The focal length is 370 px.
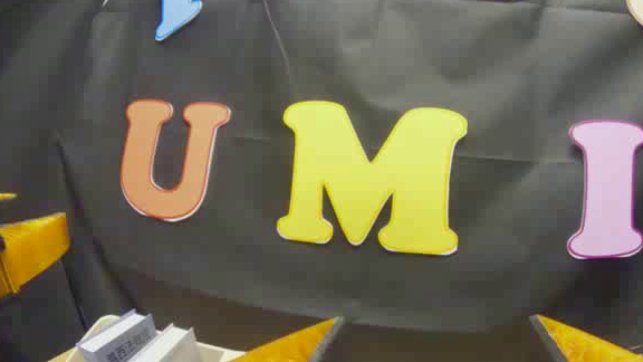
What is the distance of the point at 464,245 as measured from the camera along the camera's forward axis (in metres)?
0.637

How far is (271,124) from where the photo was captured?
2.653ft

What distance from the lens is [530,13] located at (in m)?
0.669

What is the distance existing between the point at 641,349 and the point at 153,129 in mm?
1263

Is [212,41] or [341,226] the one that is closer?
[341,226]

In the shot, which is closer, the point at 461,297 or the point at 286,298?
the point at 461,297

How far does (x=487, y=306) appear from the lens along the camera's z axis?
603 mm

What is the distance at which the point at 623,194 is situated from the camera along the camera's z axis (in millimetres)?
519

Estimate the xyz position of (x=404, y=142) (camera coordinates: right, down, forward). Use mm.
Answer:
(161, -87, 705)

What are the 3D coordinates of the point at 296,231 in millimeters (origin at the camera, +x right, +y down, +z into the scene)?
(-54, 116, 753)

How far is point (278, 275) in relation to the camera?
753mm

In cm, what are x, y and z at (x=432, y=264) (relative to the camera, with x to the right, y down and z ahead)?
(20.4, 17.8, 65.2)

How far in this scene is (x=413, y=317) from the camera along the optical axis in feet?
2.126

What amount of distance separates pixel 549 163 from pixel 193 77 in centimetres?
81.3

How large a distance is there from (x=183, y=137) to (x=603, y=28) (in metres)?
0.997

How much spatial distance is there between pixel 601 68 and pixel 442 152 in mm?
418

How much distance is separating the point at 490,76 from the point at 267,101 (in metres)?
0.494

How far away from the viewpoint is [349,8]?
824 millimetres

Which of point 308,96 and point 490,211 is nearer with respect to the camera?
point 490,211

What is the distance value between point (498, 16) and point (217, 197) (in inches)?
30.60

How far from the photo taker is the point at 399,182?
69.6cm
